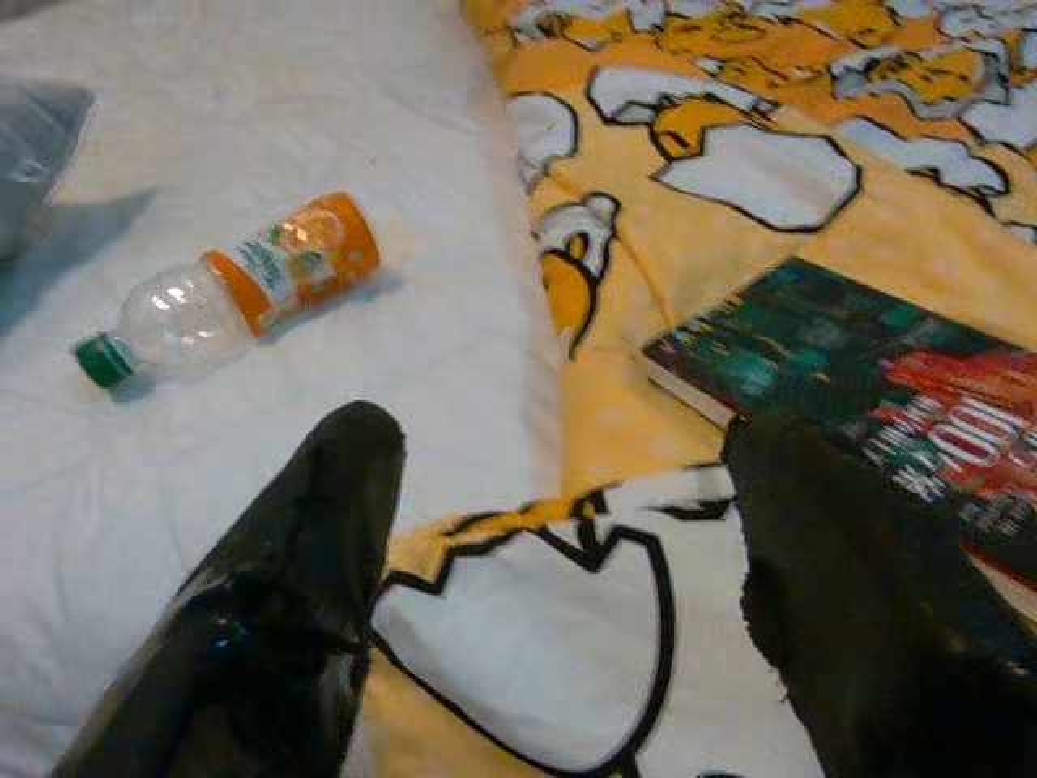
The bottle is roughly 0.056 m across.
For the bottle versus the book, the deeper object is the bottle.
The longest visible dimension of the bottle is 0.176 m.
